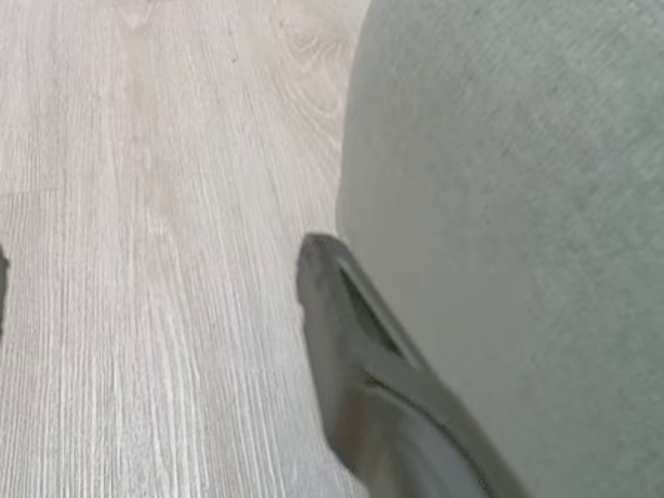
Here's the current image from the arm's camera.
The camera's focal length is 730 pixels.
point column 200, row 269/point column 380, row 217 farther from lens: point column 200, row 269
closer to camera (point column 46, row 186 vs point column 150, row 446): point column 150, row 446
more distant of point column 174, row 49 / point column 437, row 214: point column 174, row 49
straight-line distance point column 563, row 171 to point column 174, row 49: 0.630 m
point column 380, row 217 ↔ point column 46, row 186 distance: 0.375 m
